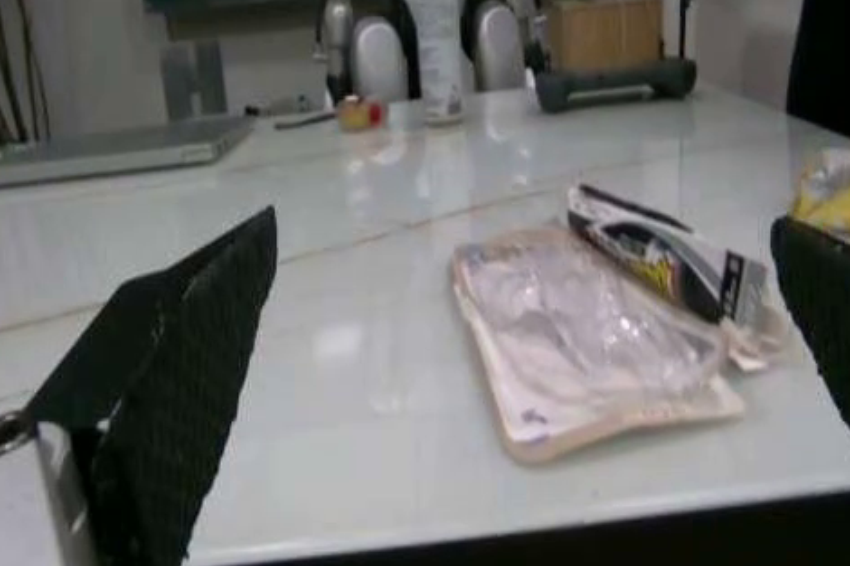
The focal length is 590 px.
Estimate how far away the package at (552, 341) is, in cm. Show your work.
True span ≈ 11.2 cm
Edges: (479, 360), (679, 310)
Span in the image = √((679 − 479)² + (360 − 310)²) = 206 px
Depth = focal length × true span ÷ span in the image = 590 × 11.2 ÷ 206 = 32.1 cm
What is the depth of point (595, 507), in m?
0.229
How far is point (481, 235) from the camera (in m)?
0.453
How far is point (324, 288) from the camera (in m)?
0.404
